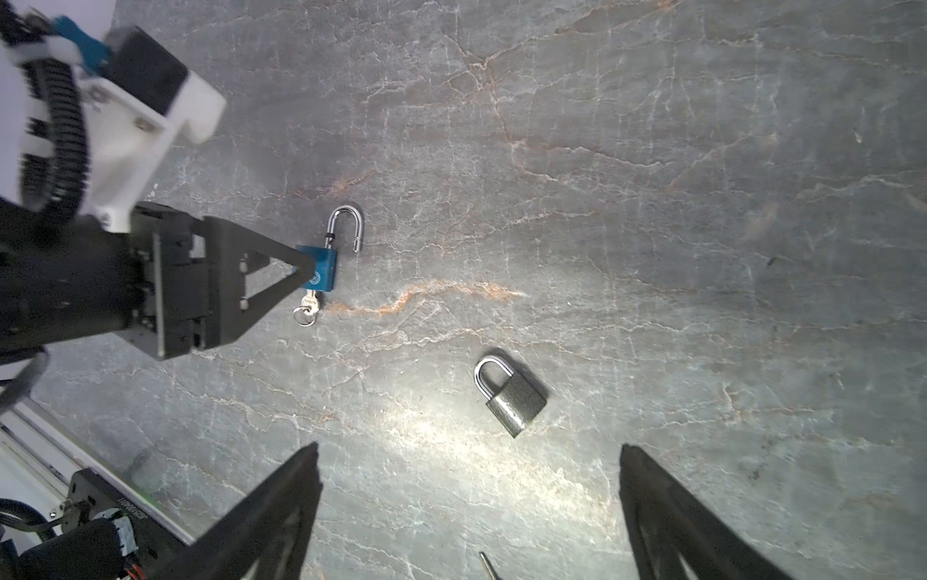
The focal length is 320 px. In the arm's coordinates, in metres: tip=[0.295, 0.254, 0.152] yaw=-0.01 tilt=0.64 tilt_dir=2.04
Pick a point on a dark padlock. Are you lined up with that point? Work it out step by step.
Dark padlock: at (516, 403)
Where the gripper would land if lowered vertically: (529, 376)
Offset right in the image ≈ -0.008 m
Offset up in the image ≈ -0.016 m
Image right, in the arm's axes = (cos(yaw), sin(yaw)) = (cos(-0.01), sin(-0.01)) = (1.000, -0.010)
Image up, in the arm's axes = (-sin(yaw), cos(yaw)) = (0.010, 1.000)
Move = offset right * image right + offset up * image up = -0.008 * (1.000, -0.010) + (-0.016) * (0.010, 1.000) = (-0.008, -0.016) m
Goal = tip + move = (0.295, 0.254) + (-0.008, -0.016) = (0.287, 0.238) m
Length of the move = sqrt((-0.008)^2 + (-0.016)^2) = 0.018 m
Lined up (within 0.02 m)? 0.018 < 0.02, so yes
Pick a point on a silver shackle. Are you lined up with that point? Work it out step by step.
Silver shackle: at (349, 208)
Where the gripper would land if lowered vertically: (529, 376)
Offset right in the image ≈ -0.152 m
Offset up in the image ≈ 0.125 m
Image right, in the arm's axes = (cos(yaw), sin(yaw)) = (cos(-0.01), sin(-0.01)) = (1.000, -0.010)
Image up, in the arm's axes = (-sin(yaw), cos(yaw)) = (0.010, 1.000)
Move = offset right * image right + offset up * image up = -0.152 * (1.000, -0.010) + 0.125 * (0.010, 1.000) = (-0.151, 0.127) m
Goal = tip + move = (0.295, 0.254) + (-0.151, 0.127) = (0.144, 0.381) m
Length of the move = sqrt((-0.151)^2 + 0.127^2) = 0.197 m
Lined up (within 0.02 m)? 0.197 >= 0.02, so no
